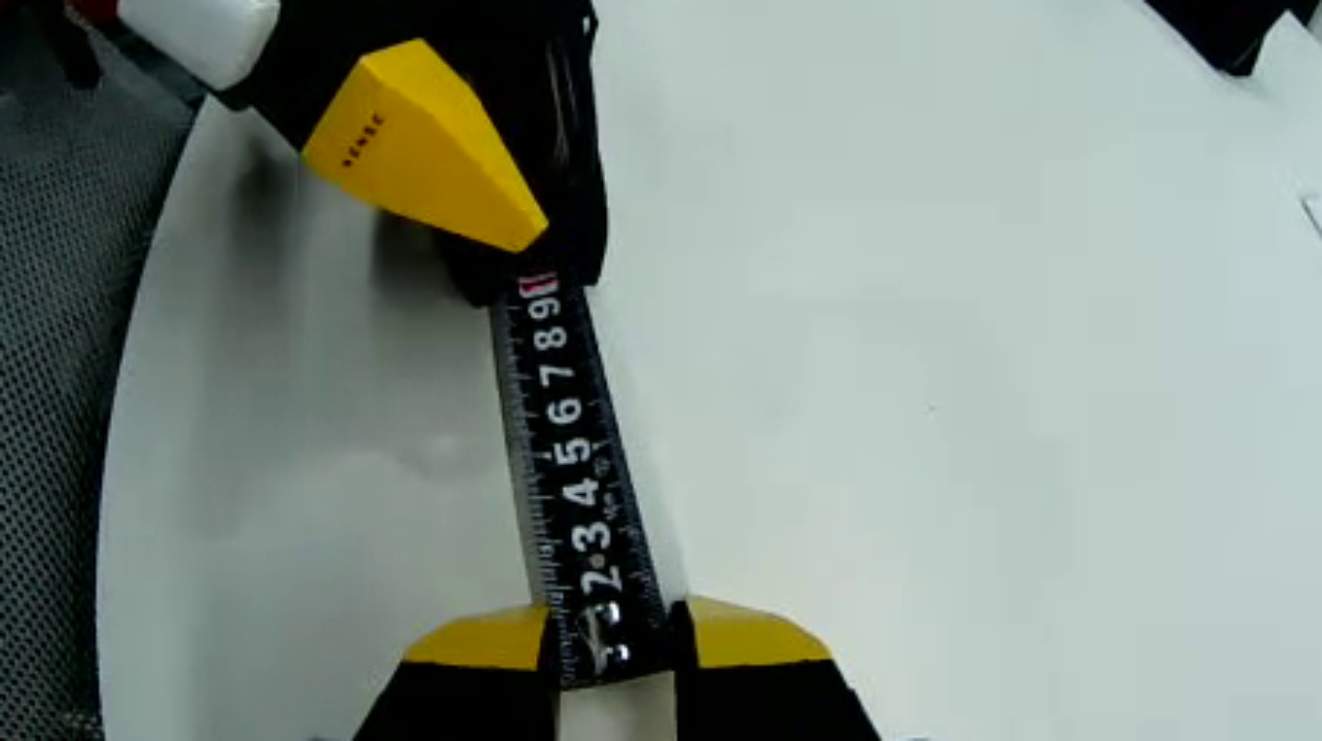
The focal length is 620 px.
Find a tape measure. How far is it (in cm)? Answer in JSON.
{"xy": [579, 509], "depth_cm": 12.1}
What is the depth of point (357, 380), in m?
0.158
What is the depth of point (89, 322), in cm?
17.3
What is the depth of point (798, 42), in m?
0.225
